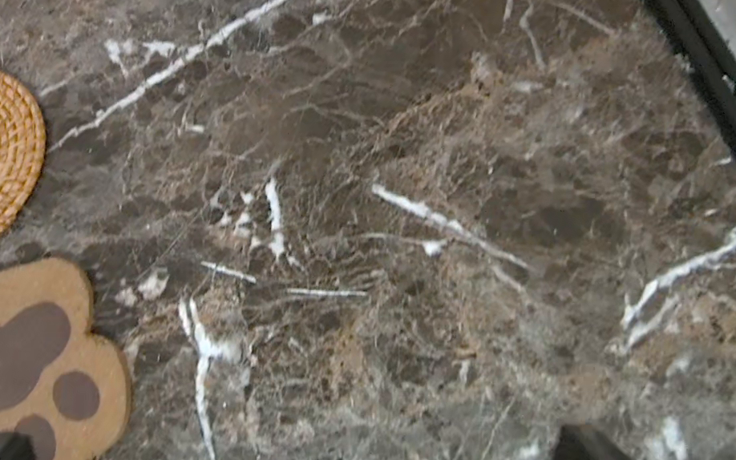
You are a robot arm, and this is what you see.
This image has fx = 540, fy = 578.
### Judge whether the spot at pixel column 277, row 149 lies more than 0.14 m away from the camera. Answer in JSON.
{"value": true}

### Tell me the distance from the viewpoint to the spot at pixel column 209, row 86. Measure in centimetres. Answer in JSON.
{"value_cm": 29.4}

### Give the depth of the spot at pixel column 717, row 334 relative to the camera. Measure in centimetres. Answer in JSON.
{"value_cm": 28.3}

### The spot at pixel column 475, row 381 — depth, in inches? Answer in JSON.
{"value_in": 10.7}

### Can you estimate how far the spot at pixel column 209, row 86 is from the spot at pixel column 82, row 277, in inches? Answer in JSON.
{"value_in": 4.7}

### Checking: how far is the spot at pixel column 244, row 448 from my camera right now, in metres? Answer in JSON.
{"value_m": 0.261}

